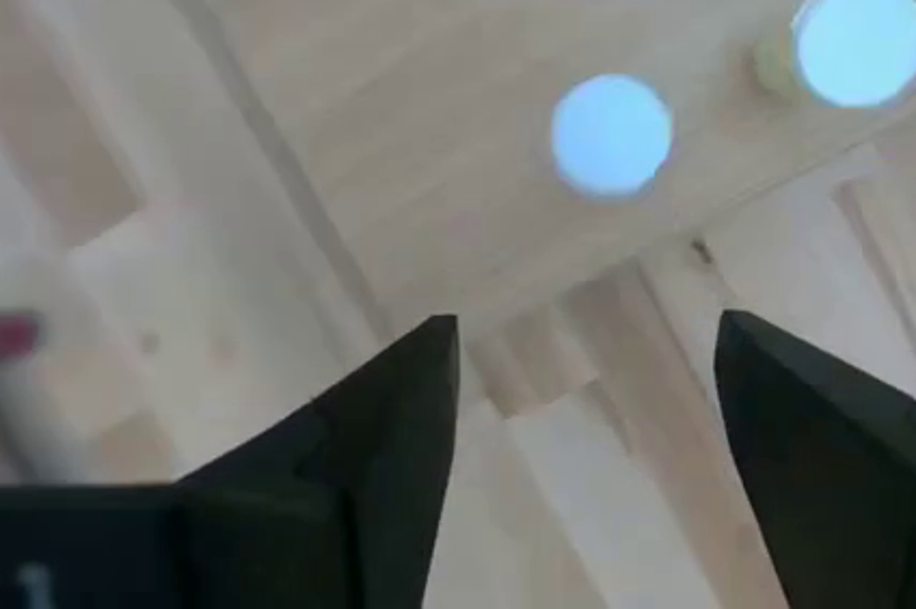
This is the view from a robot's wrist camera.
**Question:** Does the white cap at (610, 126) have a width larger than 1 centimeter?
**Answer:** Yes.

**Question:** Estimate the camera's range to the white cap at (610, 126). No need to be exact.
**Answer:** 15 centimeters.

